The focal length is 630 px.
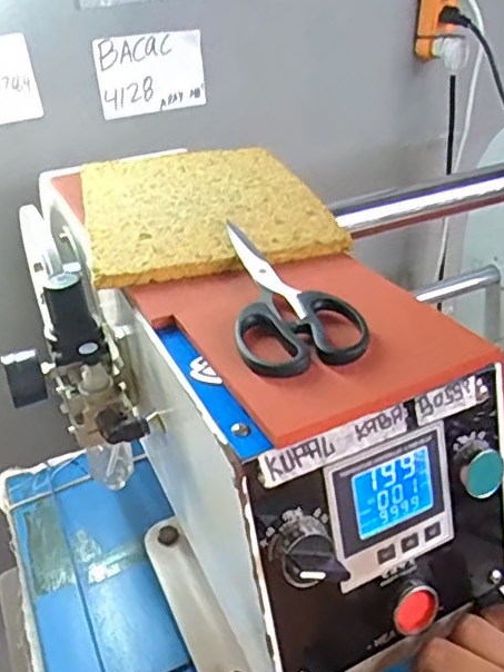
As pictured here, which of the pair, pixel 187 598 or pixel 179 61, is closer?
pixel 187 598

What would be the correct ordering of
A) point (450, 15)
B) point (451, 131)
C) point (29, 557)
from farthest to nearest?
point (451, 131)
point (450, 15)
point (29, 557)

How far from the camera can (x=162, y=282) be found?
414 mm

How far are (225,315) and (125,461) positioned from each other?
0.180 meters

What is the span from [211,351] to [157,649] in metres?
0.340

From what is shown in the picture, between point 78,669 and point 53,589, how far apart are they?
9.1 centimetres

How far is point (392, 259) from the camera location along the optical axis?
1341 millimetres

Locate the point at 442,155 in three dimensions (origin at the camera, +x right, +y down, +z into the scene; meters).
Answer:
(0.344, -0.327, 1.120)

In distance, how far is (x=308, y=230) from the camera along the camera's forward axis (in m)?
0.451

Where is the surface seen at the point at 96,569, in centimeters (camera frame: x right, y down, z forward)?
(-15.4, 23.0, 63.3)

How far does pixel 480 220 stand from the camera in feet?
3.488

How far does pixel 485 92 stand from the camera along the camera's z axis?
99.3 cm

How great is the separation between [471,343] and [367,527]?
0.368 feet

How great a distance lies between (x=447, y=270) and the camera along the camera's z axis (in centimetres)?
122.7

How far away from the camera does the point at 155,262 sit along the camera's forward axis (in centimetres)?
41.6

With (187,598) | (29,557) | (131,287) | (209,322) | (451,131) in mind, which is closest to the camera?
(209,322)

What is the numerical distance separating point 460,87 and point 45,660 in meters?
0.988

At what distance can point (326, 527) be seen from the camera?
0.308 metres

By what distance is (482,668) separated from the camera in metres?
0.317

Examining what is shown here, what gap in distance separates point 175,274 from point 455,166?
855 mm

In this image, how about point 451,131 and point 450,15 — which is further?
point 451,131

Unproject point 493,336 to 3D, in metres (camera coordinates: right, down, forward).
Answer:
(0.467, 0.001, 1.203)

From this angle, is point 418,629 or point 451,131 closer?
point 418,629
